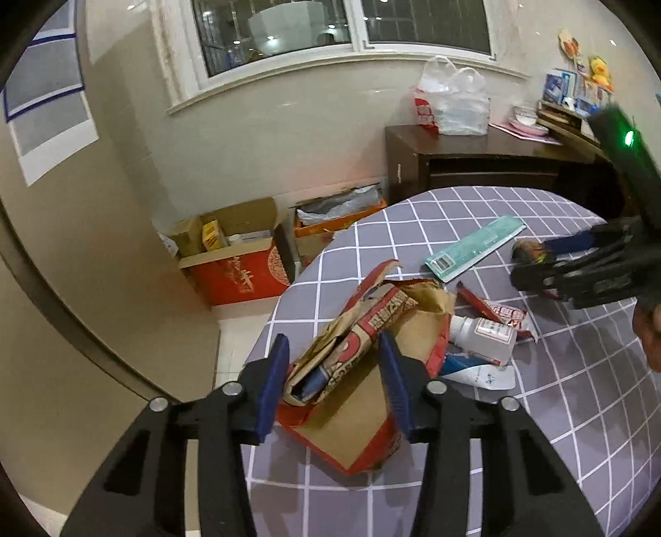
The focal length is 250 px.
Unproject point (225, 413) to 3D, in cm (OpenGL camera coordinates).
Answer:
(-3.2, -4.1, -6.2)

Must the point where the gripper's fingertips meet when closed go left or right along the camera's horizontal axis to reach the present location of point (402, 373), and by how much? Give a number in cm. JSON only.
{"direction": "right", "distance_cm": 2.5}

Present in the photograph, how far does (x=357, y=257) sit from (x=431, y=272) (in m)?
0.068

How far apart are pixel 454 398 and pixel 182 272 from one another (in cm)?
110.9

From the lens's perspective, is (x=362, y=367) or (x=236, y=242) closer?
(x=362, y=367)

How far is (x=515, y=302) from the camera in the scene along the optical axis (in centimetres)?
16.5

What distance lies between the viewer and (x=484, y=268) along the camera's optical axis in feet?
0.642

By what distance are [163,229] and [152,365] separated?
836mm

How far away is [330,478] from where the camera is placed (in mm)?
106

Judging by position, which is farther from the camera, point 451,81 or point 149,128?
point 149,128

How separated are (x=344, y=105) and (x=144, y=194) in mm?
1026

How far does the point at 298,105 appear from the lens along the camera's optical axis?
0.814 m

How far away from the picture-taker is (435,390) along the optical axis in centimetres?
7.2

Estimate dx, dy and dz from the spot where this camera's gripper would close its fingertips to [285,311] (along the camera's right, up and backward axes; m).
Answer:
(-0.037, 0.007, -0.066)

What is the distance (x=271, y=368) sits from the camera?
0.090 metres

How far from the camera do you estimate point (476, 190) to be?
0.291m

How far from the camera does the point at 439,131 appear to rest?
2.381 feet

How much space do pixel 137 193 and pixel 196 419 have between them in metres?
1.374

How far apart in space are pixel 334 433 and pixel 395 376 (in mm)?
44

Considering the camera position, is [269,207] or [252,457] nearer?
[252,457]

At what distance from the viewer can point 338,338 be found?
117mm

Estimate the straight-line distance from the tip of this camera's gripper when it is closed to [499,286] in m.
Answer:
0.149

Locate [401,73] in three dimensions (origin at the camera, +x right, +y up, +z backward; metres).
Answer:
(0.267, 0.788, -0.732)

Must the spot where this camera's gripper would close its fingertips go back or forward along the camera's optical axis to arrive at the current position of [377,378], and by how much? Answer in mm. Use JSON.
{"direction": "back", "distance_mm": 22}

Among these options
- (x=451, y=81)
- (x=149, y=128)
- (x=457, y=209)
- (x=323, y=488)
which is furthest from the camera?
(x=149, y=128)

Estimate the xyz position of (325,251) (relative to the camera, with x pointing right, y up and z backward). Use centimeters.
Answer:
(-0.7, 2.3, -24.2)

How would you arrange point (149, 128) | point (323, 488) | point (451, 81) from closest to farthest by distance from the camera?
point (323, 488) < point (451, 81) < point (149, 128)
